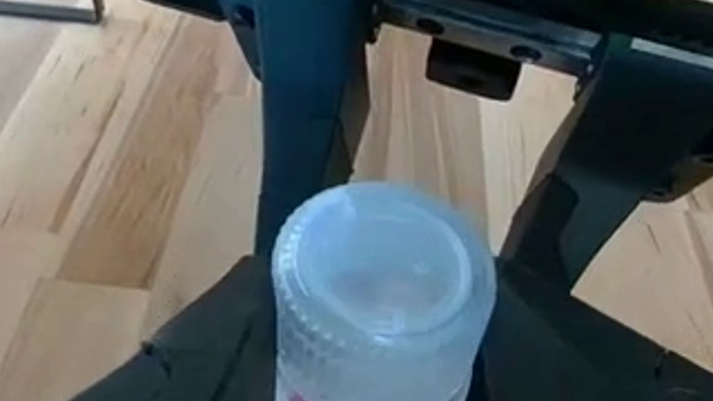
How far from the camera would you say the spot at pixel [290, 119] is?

141 millimetres

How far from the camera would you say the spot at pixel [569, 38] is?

145 millimetres

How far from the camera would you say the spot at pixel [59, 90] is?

344 millimetres

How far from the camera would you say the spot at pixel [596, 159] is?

141 millimetres

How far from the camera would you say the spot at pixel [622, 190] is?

142 millimetres

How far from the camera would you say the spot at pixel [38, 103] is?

337 millimetres

